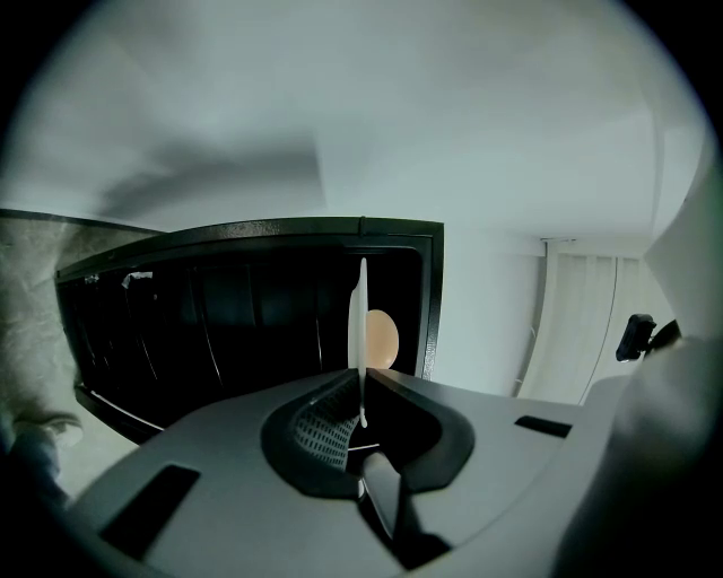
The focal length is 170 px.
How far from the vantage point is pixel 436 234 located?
200 mm

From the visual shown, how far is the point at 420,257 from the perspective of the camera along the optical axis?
20.4 centimetres

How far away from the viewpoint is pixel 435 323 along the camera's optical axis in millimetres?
220

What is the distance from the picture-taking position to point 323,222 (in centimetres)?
17.3

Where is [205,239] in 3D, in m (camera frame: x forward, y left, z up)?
(0.153, 0.182, 0.057)

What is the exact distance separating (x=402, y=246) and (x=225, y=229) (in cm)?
20.7

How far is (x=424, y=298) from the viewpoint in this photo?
212mm

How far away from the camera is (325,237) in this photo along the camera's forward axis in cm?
17.9

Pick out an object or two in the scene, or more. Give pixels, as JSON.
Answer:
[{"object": "plate", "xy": [359, 311]}, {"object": "egg", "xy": [382, 336]}]

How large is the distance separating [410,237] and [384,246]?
1.34 inches

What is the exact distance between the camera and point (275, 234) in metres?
0.168

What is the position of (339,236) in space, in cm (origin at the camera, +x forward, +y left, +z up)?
(18.1, 2.4, 5.7)

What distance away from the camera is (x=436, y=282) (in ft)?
0.692
